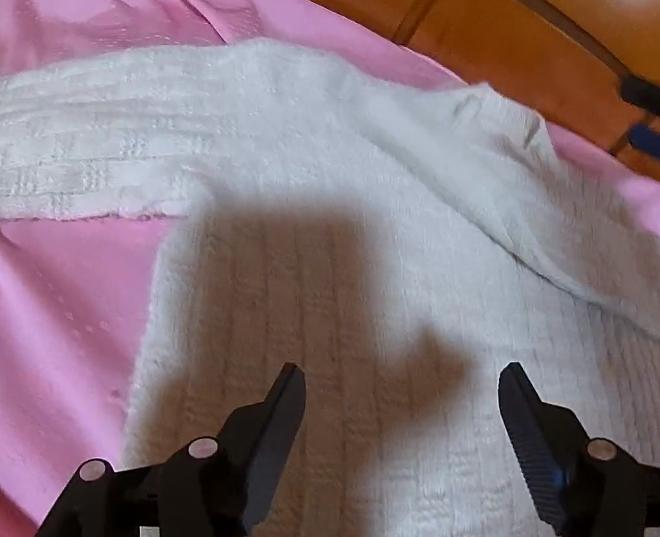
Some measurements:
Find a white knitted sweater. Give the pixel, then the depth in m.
x=400, y=293, 0.196 metres

